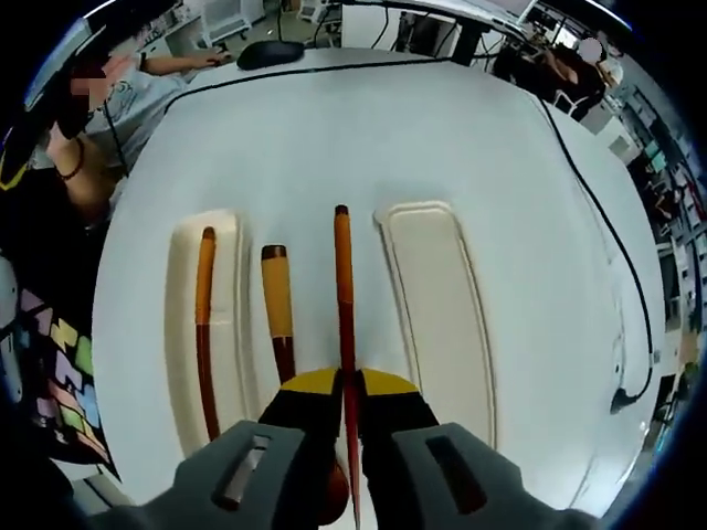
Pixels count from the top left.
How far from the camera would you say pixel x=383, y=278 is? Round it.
approx. 5 inches

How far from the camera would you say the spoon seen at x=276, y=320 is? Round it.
approx. 5 inches

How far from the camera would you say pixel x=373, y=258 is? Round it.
approx. 5 inches

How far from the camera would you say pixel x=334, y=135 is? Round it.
approx. 7 inches

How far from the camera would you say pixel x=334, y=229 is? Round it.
approx. 6 inches

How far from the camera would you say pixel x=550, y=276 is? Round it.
approx. 6 inches

